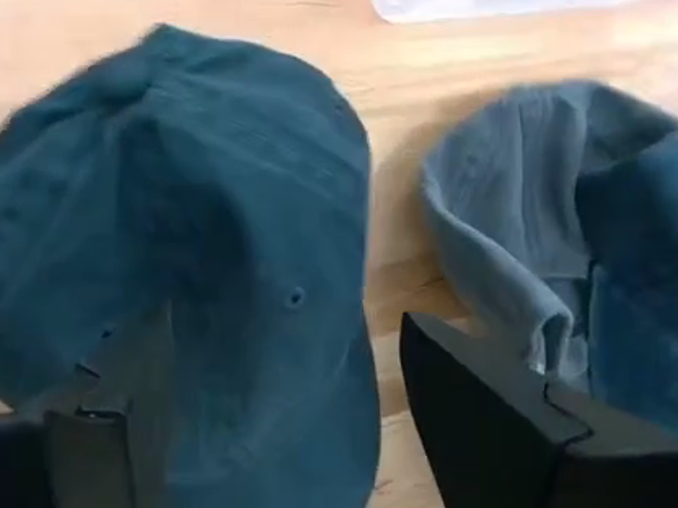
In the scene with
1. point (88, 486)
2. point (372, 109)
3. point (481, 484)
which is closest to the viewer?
point (88, 486)

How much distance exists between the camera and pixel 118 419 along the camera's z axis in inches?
2.31

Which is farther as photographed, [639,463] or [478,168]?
[478,168]

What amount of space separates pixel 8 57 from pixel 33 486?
0.735 ft

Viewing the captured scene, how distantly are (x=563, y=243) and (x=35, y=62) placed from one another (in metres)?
0.274

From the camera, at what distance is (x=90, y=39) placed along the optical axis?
8.43 inches

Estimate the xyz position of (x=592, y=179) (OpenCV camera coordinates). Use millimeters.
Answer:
(131, -39, 293)

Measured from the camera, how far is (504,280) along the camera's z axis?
0.827 ft

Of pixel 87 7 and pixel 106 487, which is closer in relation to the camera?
pixel 106 487

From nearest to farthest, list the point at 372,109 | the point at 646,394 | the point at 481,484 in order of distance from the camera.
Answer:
the point at 481,484
the point at 372,109
the point at 646,394

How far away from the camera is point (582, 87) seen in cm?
28.9

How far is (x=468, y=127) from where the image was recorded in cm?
26.6

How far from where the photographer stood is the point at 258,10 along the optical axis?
0.239 meters

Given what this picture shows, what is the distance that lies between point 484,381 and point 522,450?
0.41 inches

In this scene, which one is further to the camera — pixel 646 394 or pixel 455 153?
pixel 646 394

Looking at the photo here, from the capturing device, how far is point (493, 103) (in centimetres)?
26.8

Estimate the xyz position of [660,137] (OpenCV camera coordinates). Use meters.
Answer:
(0.166, -0.061, 0.295)

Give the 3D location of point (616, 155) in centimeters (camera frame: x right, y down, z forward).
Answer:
(14.7, -5.3, 30.0)

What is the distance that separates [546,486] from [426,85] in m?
0.237

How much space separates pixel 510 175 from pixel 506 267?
0.055 metres

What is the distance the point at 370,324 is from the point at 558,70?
0.172 m

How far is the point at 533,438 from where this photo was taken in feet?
0.222

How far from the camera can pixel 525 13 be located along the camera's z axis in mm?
290
